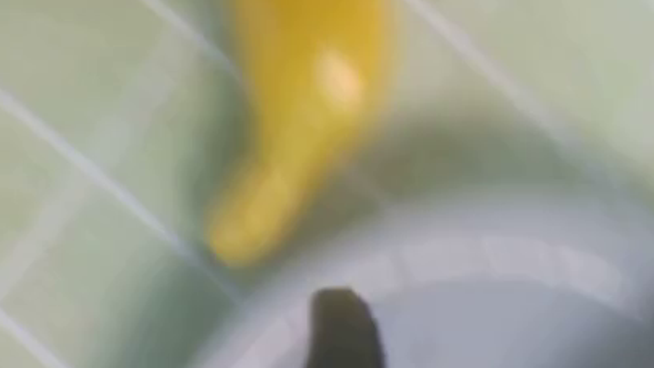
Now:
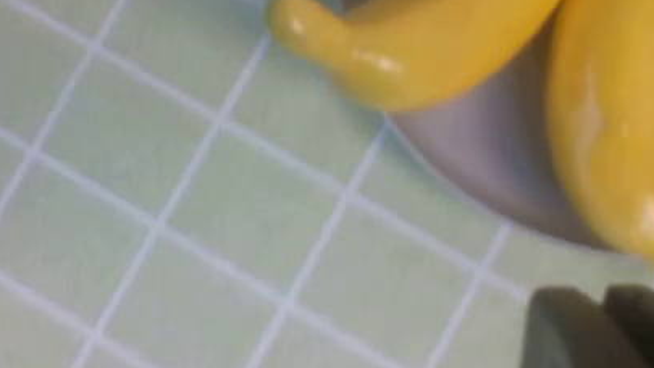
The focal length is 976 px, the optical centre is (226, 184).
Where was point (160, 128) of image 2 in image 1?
out of view
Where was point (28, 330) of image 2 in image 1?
out of view
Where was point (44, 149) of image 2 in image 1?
out of view
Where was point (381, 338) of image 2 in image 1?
out of view
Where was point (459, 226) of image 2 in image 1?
out of view
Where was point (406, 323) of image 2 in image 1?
out of view
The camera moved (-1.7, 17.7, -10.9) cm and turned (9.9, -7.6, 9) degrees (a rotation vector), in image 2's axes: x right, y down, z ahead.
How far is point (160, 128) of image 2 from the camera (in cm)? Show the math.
In image 1: out of view, so can't triangulate
Estimated depth ~ 32.6 cm
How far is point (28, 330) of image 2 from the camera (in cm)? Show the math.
In image 1: out of view, so can't triangulate
Estimated depth ~ 31.8 cm
